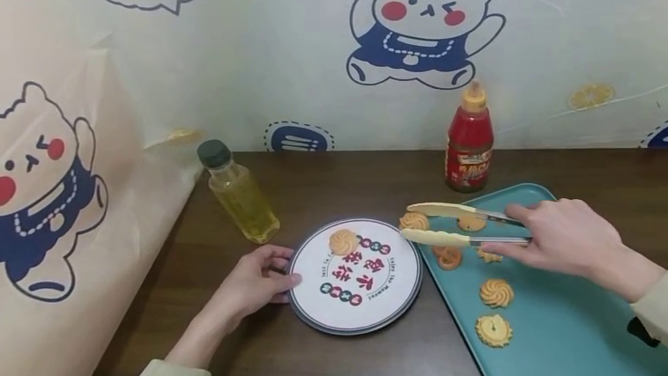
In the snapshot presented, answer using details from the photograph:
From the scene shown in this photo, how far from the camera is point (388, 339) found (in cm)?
51.5

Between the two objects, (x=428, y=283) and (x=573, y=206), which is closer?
(x=573, y=206)

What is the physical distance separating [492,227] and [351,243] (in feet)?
0.66

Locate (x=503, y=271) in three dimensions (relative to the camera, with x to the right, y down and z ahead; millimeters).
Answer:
(222, 121, 531)

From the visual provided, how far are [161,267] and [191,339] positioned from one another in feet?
0.78

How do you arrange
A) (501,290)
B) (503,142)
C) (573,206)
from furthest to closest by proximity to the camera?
(503,142) → (501,290) → (573,206)

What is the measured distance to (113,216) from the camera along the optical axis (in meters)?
0.57

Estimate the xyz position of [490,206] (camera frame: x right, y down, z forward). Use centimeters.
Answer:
(22.6, 3.0, 57.7)

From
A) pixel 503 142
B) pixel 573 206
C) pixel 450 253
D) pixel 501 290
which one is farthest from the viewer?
pixel 503 142

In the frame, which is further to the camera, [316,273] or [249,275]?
[316,273]

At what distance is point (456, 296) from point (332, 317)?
0.517 feet

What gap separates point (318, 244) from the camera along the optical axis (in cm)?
61.1

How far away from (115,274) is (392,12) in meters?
0.47

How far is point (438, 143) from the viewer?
26.96 inches

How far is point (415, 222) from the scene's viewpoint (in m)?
0.55

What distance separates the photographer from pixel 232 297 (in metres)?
0.48

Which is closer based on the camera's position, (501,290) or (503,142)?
(501,290)

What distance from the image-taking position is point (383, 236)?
23.63 inches

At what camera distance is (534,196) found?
1.905ft

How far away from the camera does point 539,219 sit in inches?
16.85

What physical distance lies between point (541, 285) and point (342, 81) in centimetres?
39.9

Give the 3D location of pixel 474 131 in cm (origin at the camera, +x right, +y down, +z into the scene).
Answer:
(19.2, -8.5, 54.2)

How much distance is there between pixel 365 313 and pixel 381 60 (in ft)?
1.18
